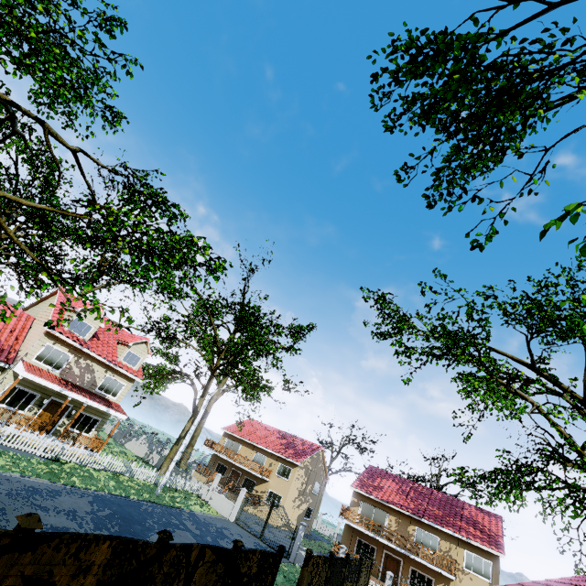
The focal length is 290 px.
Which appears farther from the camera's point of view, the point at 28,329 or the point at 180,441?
the point at 180,441

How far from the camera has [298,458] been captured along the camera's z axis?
1436 inches

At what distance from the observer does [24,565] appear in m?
4.55

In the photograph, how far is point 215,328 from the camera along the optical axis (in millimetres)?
32188

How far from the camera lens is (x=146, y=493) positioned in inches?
795

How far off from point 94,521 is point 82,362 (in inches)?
502

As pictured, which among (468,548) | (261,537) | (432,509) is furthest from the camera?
(432,509)

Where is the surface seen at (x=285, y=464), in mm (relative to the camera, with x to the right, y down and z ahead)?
(-969, 21368, 36469)

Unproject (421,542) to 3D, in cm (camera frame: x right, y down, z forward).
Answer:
(1092, 2118, 2488)

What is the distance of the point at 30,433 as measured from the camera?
18516 mm

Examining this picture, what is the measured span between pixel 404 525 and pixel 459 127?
115 ft

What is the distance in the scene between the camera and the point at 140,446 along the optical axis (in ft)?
114

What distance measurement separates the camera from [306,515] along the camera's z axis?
38188mm

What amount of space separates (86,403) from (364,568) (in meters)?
21.8

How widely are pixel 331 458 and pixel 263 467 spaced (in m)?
34.7

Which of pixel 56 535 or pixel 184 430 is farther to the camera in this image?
pixel 184 430

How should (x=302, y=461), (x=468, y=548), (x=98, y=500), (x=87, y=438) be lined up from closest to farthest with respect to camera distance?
(x=98, y=500) < (x=87, y=438) < (x=468, y=548) < (x=302, y=461)

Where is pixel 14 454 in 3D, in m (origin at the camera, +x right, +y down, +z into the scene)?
(-14.99, 8.69, 15.76)

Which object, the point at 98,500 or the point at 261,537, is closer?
the point at 98,500

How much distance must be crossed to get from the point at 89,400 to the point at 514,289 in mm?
32728

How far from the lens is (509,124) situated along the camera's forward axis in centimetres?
504

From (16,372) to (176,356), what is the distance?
18150 millimetres

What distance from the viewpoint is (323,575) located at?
13672mm
